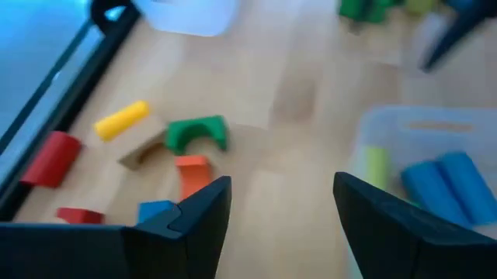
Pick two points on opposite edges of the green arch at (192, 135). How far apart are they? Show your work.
True size ≈ 6.6 cm
Opposite edges: (165, 138), (227, 132)
Size in pixels = √((227 − 165)² + (138 − 132)²) = 62 px
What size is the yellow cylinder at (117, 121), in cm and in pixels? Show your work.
True size ≈ 6.6 cm
Opposite edges: (97, 135), (148, 102)
Size in pixels = √((148 − 97)² + (135 − 102)²) = 61 px
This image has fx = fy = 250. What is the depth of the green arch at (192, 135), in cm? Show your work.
Distance = focal length × true size / size in pixels = 250 × 6.6 / 62 = 26.6 cm
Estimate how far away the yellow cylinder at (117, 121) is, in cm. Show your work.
Distance = focal length × true size / size in pixels = 250 × 6.6 / 61 = 27.0 cm
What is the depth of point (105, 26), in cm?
39.1
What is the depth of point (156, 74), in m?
0.34
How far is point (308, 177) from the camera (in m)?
0.26
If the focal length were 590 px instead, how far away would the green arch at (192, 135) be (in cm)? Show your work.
Distance = focal length × true size / size in pixels = 590 × 6.6 / 62 = 62.8 cm
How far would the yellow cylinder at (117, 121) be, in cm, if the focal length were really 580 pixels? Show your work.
Distance = focal length × true size / size in pixels = 580 × 6.6 / 61 = 62.8 cm
